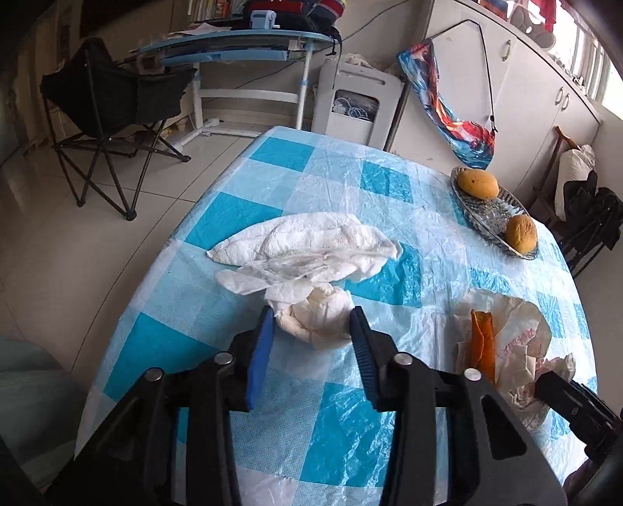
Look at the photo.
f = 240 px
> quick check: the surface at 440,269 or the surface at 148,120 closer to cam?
surface at 440,269
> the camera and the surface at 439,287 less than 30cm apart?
Yes
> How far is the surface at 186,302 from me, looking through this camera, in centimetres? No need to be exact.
12
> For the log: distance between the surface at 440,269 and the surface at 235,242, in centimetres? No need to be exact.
14
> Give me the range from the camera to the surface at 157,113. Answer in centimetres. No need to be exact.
59
